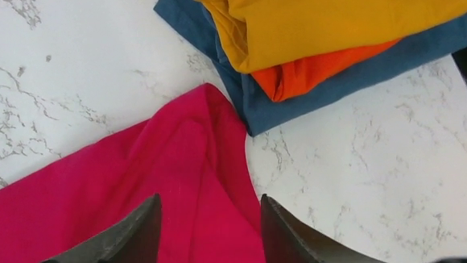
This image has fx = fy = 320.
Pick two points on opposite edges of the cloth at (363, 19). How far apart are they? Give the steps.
Physical size ≈ 18.3 cm
Opposite edges: (214, 19), (449, 19)
Size in the image = 449 - 214 = 235 px
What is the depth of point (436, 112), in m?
0.306
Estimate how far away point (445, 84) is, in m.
0.310
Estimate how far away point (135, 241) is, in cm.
10.0
